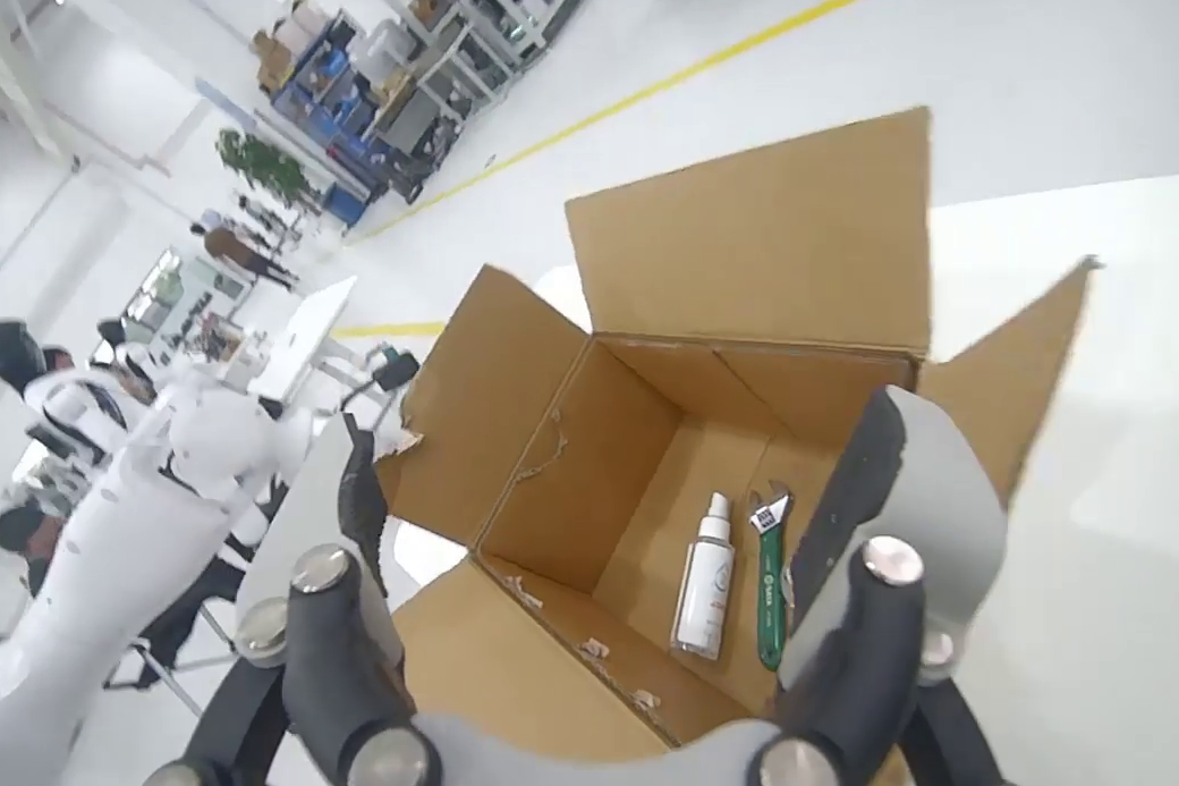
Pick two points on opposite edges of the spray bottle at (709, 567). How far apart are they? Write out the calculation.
True span: about 13.8 cm
Opposite edges: (693, 653), (723, 495)
Apparent span = sqrt((723 - 693)^2 + (653 - 495)^2) = 161 px
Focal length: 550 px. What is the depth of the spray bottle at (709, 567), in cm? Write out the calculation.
Distance = focal length * true span / apparent span = 550 * 13.8 / 161 = 47.1 cm
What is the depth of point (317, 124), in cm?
506.2
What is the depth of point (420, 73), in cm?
467.7
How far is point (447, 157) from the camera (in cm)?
480.5
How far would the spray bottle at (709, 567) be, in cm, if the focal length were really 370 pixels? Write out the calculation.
Distance = focal length * true span / apparent span = 370 * 13.8 / 161 = 31.7 cm
